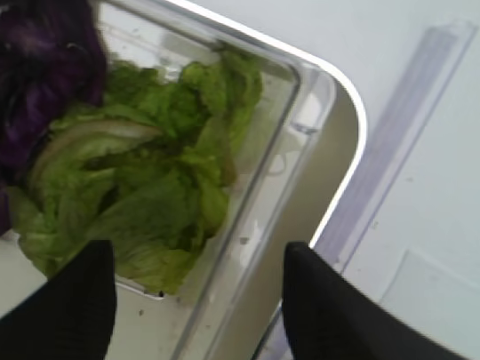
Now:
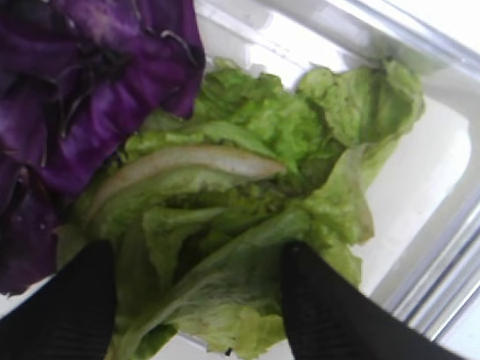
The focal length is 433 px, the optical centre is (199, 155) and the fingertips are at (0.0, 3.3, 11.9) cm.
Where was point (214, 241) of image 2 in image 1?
[122, 194]
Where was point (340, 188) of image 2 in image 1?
[207, 145]
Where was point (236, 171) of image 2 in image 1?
[123, 135]
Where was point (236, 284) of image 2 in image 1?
[136, 227]
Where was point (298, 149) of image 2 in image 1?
[183, 123]
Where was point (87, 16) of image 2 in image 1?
[18, 39]
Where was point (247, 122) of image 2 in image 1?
[138, 104]
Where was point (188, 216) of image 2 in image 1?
[99, 173]
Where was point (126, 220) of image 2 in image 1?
[60, 183]
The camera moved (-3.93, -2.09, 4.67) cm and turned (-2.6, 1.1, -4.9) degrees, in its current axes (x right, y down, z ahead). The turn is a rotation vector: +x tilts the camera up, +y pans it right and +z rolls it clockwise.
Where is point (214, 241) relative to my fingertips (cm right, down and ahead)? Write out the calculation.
Match in image 1: (122, 194)
Lens distortion: small
With the camera's turn undone = (122, 194) rotated by (2.6, -1.1, 4.9) degrees = (111, 167)
Disparity in x = 111 − 214 = -103 px
Pixels from centre = 111 − 199 = -88 px
Depth = (focal length × move right − pixels from centre × move ahead) / disparity = (433 × (-3.93) − (-88) × 4.67) / (-103) = (-1701.69 − (-410.96)) / (-103) = -1290.73 / (-103) = 12.5 cm
Right of the camera = (x − centre x) × depth / focal length = (214 − 199) × 12.5 / 433 = 0.4 cm
Down from the camera = (y − centre y) × depth / focal length = (241 − 155) × 12.5 / 433 = 2.5 cm
From the fingertips = (right, down, depth) − fingertips = (0.4, 2.5, 12.5) − (0.0, 3.3, 11.9) = (0.4, -0.8, 0.6) cm
If I closed now, would that point be between the fingertips? maybe
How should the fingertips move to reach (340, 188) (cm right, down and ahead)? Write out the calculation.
Match in image 1: (207, 145)
Lens distortion: small
With the camera's turn undone = (207, 145) rotated by (2.6, -1.1, 4.9) degrees = (200, 126)
Disparity in x = 200 − 340 = -140 px
Pixels from centre = 200 − 199 = 1 px
Depth = (focal length × move right − pixels from centre × move ahead) / disparity = (433 × (-3.93) − 1 × 4.67) / (-140) = (-1701.69 − 4.67) / (-140) = -1706.36 / (-140) = 12.2 cm
Right of the camera = (x − centre x) × depth / focal length = (340 − 199) × 12.2 / 433 = 4.0 cm
Down from the camera = (y − centre y) × depth / focal length = (188 − 155) × 12.2 / 433 = 0.9 cm
From the fingertips = (right, down, depth) − fingertips = (4.0, 0.9, 12.2) − (0.0, 3.3, 11.9) = (4.0, -2.4, 0.3) cm
If I closed now, would that point be between the fingertips? no
